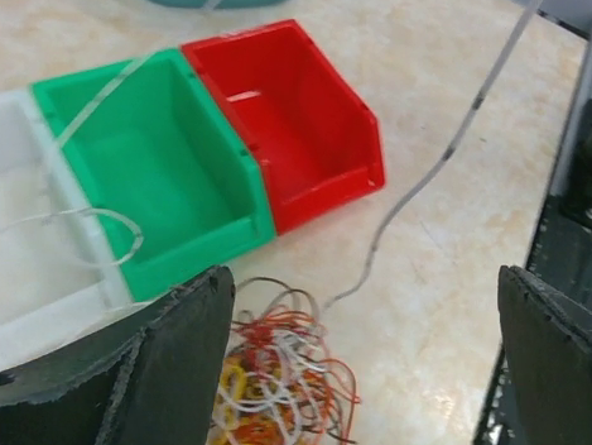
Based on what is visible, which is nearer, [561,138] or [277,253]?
[277,253]

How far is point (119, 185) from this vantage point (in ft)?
1.61

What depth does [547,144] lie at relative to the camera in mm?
607

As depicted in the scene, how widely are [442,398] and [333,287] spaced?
0.426 feet

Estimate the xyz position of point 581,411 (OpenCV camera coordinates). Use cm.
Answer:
(4.8, 3.2, 8.7)

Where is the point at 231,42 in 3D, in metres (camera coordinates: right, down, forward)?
(-0.057, -0.164, 0.503)

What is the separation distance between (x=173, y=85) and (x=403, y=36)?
12.41 inches

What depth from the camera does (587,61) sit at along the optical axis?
2.288ft

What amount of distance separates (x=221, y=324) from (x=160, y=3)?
55.4 cm

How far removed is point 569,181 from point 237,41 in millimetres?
383

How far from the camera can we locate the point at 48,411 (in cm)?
6.8

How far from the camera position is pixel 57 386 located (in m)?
0.08

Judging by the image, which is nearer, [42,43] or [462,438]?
[462,438]

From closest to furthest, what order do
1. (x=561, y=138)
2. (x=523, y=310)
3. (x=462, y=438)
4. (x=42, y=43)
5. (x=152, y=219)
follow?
(x=523, y=310) → (x=462, y=438) → (x=152, y=219) → (x=42, y=43) → (x=561, y=138)

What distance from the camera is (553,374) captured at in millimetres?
100

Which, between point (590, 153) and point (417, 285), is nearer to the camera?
point (417, 285)

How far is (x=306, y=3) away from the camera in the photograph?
0.66 metres

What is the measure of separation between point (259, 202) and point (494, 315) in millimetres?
238

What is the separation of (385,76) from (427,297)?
0.27 meters

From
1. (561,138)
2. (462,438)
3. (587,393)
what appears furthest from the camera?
(561,138)

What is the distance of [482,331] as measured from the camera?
476 millimetres

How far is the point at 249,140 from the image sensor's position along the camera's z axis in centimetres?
44.3

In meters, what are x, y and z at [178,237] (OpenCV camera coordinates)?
(-0.097, 0.012, 0.476)
